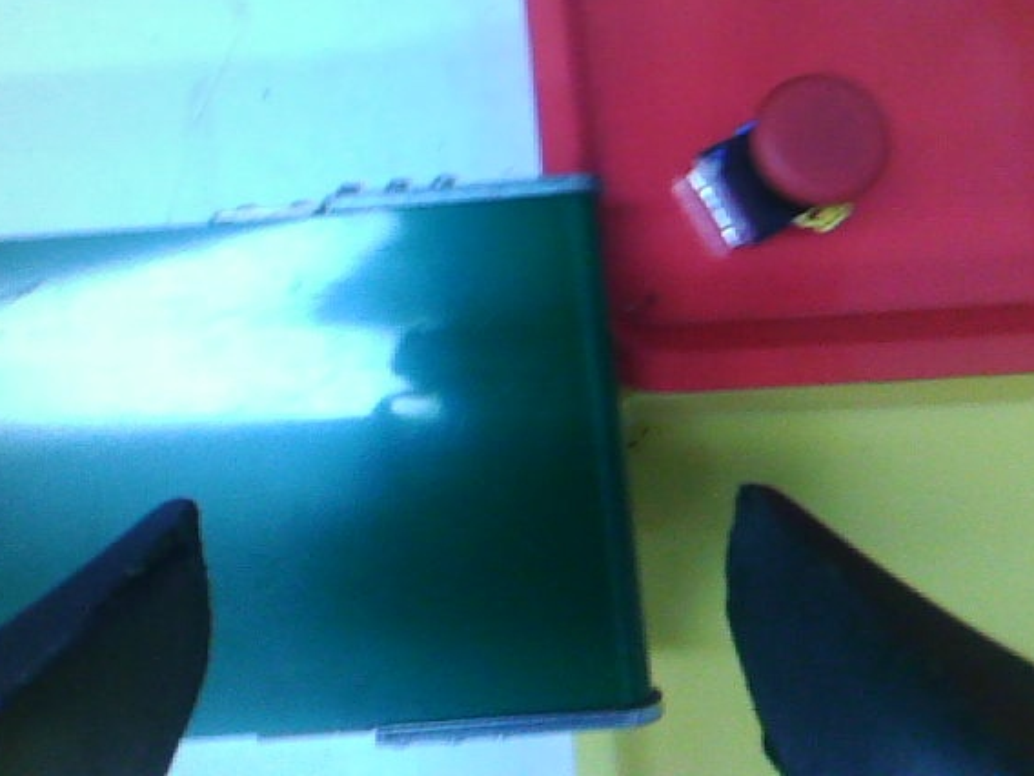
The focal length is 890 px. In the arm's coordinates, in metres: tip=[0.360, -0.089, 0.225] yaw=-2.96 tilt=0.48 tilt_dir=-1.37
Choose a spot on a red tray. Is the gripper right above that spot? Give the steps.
Red tray: pixel (674, 10)
Spot straight below the gripper: (488, 488)
Gap right in the picture: about 0.074 m
Gap up in the picture: about 0.169 m
Picture right, in the arm's axes = (cos(yaw), sin(yaw)) = (cos(-2.96), sin(-2.96)) = (-0.984, -0.181)
Picture up, in the arm's axes = (-sin(yaw), cos(yaw)) = (0.181, -0.984)
Move = gap right * picture right + gap up * picture up = 0.074 * (-0.984, -0.181) + 0.169 * (0.181, -0.984) = (-0.042, -0.180) m
Goal = tip + move = (0.360, -0.089) + (-0.042, -0.180) = (0.318, -0.269) m
Length of the move = sqrt((-0.042)^2 + (-0.180)^2) = 0.185 m
Lined up (within 0.02 m)? 0.185 >= 0.02, so no
